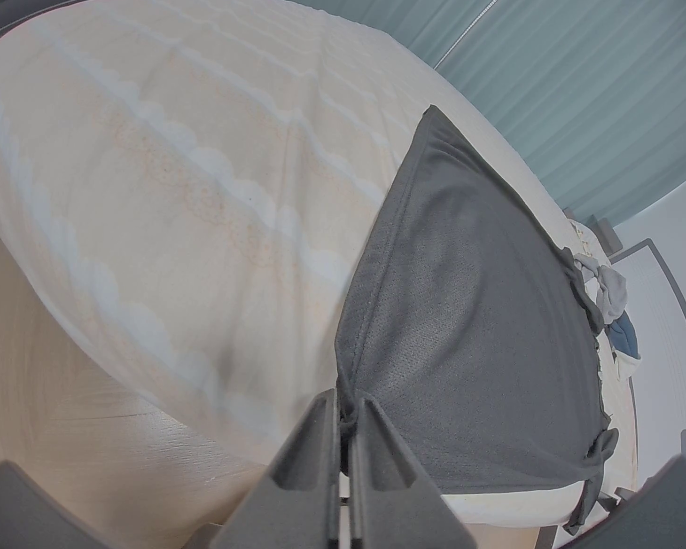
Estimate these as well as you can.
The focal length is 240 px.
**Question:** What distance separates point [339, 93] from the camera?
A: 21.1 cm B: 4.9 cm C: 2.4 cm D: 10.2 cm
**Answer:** A

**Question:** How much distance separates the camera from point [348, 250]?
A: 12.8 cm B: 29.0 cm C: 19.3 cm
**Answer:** A

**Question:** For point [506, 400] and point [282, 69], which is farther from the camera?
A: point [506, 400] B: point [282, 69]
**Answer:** B

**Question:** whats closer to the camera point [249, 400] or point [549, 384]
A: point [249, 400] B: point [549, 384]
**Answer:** A

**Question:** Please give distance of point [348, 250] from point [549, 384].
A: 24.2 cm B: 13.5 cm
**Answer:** A

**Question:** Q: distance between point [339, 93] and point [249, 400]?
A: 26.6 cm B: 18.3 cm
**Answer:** A

